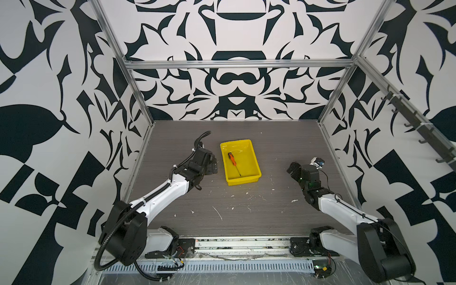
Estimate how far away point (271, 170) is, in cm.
99.9
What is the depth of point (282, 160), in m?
1.04
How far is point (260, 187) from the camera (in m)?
0.93
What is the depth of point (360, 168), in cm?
92.1
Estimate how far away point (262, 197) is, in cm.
89.9
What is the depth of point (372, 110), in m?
0.84
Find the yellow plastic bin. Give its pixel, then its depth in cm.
(241, 165), 101.9 cm
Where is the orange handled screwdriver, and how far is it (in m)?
(230, 155), 1.030 m
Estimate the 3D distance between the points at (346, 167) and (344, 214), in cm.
61.2
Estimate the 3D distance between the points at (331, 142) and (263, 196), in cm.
63.4
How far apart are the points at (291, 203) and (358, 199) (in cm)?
37.2
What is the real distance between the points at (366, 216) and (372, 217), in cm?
1.3
